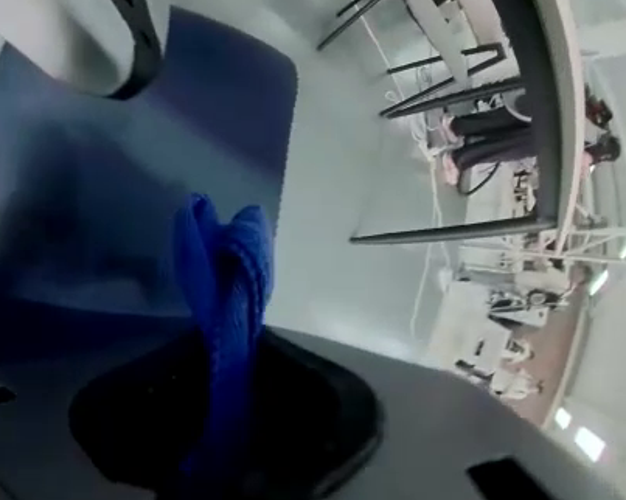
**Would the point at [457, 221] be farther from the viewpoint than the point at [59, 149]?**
Yes

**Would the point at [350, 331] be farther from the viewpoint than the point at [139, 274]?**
Yes

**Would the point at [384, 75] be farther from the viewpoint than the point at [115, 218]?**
Yes

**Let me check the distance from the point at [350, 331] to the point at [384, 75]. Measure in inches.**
52.6

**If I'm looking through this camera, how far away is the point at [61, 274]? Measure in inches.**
5.4

